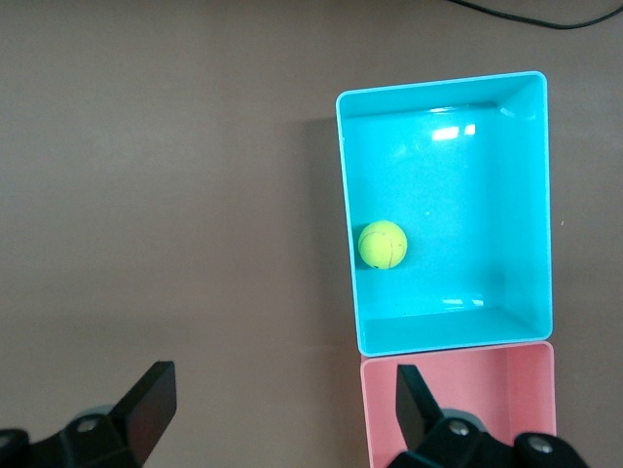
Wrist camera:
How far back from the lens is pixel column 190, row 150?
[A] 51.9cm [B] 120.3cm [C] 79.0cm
A
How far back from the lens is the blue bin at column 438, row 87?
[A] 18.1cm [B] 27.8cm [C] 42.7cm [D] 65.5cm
C
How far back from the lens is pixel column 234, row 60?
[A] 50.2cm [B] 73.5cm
A
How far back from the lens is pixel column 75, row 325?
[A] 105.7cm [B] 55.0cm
B
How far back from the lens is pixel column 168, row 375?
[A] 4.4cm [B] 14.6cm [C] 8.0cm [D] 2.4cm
B
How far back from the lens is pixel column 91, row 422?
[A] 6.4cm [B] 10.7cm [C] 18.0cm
B
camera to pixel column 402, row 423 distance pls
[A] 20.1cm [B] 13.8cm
B
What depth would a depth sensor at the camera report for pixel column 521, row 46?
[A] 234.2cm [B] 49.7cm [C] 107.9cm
B
